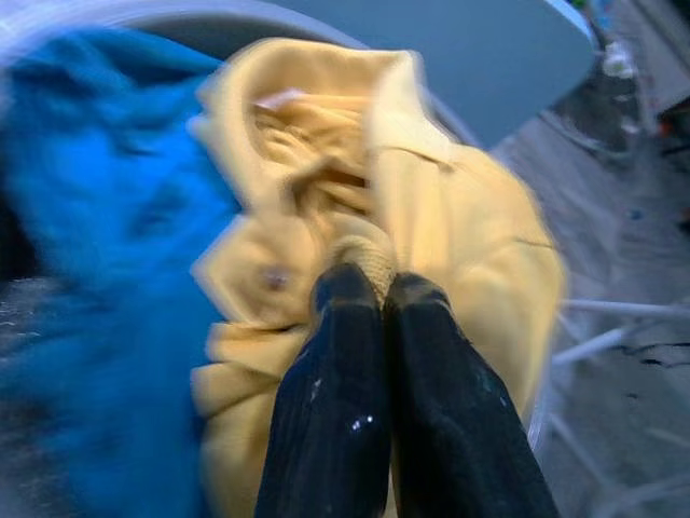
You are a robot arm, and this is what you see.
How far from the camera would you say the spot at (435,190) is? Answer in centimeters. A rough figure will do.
15
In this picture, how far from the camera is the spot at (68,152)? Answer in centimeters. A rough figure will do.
16
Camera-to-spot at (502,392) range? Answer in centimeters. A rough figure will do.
6
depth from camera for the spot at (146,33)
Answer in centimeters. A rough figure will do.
19
